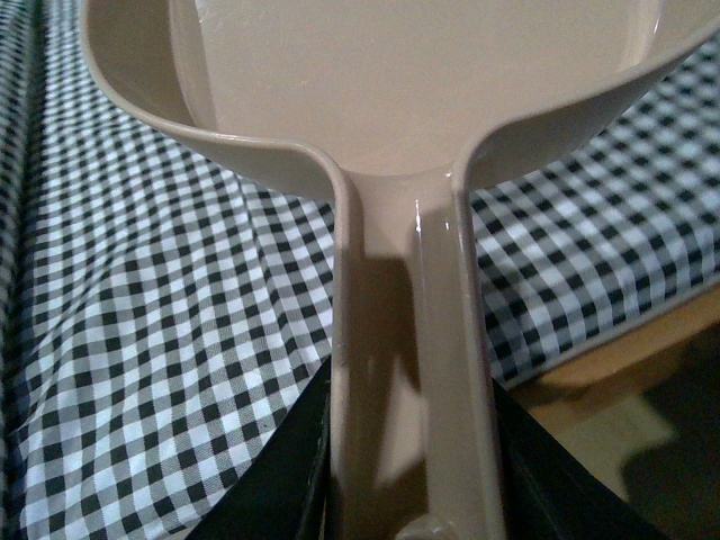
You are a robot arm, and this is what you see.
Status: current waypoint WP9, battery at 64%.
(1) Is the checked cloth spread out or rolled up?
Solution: Spread out
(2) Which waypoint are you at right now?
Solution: I'm at waypoint WP9.
(3) In this picture, how far from the camera is point (35, 107)?
Solution: 0.566 meters
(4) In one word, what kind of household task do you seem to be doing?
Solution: Cleaning
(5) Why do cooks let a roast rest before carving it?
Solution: Resting helps the meat hold on to its juices when it is cut.
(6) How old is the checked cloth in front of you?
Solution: I can't tell how old the cloth is from what I see.
